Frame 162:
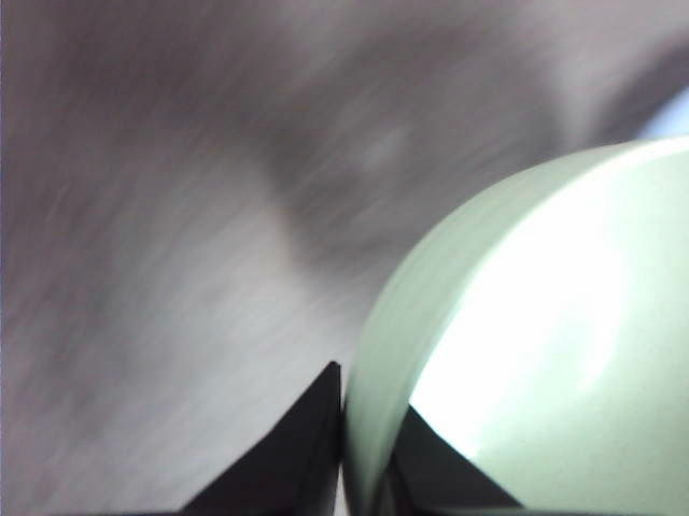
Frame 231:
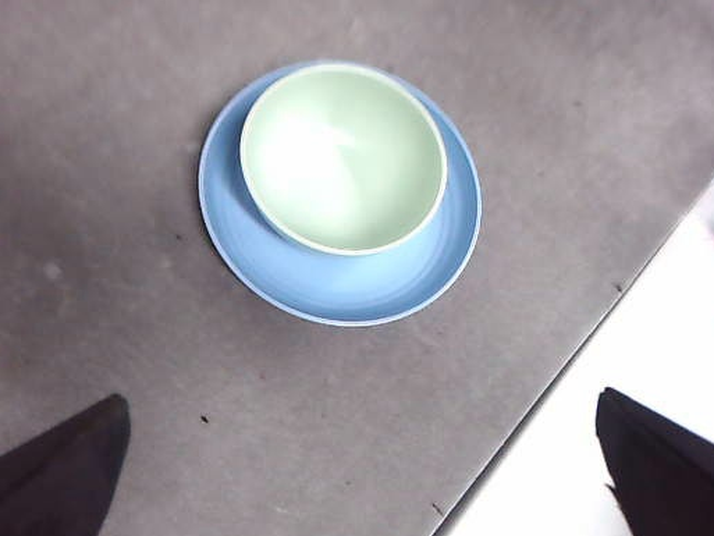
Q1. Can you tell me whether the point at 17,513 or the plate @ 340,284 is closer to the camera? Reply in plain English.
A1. Weighing the point at 17,513 against the plate @ 340,284 for camera distance, the nearer is the point at 17,513.

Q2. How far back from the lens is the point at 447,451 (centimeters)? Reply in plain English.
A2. Along the camera's viewing axis, the point at 447,451 is 42.5 centimetres out.

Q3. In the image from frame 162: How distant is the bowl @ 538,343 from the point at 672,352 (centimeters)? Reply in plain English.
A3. Taking depth into account, the point at 672,352 and the bowl @ 538,343 are 3.8 centimetres apart.

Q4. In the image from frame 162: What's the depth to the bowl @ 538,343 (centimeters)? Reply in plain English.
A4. The z-distance from the camera to the bowl @ 538,343 is 15.3 centimetres.

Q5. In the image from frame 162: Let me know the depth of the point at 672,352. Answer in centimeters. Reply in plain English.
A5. Along the camera's viewing axis, the point at 672,352 is 14.7 centimetres out.

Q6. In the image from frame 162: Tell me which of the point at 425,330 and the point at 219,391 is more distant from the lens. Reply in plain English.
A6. Between the point at 425,330 and the point at 219,391, the object deeper in the scene is the point at 219,391.

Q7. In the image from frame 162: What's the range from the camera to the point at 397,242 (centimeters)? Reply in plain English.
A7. The photo places the point at 397,242 at a depth of 21.0 centimetres.

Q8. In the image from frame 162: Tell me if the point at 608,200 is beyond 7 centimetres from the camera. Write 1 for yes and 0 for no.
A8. 1

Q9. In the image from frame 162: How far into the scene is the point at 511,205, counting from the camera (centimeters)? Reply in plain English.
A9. The point at 511,205 is at a depth of 8.3 centimetres.

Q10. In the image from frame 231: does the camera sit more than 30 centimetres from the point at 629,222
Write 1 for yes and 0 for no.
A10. 1

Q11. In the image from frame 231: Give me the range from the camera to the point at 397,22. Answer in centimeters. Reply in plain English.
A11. The point at 397,22 appears at a camera distance of 53.5 centimetres.

